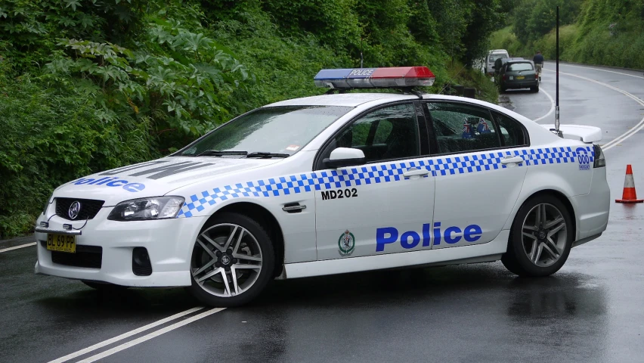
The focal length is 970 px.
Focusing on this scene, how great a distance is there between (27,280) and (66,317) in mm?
1576

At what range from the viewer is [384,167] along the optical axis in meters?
7.49

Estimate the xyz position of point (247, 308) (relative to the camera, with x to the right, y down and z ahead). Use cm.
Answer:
(-53, 91, 694)

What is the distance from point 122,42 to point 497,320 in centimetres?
1067

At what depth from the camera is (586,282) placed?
8.02 metres

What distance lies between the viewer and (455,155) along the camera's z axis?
7.89 metres

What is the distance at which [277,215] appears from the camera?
6.95 m

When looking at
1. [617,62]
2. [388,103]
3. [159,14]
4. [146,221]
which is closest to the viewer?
[146,221]

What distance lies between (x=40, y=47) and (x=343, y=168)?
29.4 ft

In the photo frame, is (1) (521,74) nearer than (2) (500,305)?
No

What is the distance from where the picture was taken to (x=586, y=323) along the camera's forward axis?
6.53 meters

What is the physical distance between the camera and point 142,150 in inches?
542

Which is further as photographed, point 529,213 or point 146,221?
point 529,213

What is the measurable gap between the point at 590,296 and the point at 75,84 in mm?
9010

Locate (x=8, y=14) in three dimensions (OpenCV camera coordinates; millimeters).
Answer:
(-4750, -2527, 14719)

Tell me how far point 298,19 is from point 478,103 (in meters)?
18.0

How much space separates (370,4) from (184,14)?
40.9 ft

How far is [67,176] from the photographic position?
12469 millimetres

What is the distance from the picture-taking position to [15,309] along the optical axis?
23.0 feet

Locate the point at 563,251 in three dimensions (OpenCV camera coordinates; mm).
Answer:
(2085, 604, 8383)

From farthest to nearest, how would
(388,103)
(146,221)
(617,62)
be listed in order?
(617,62) → (388,103) → (146,221)

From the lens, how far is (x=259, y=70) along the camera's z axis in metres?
19.9
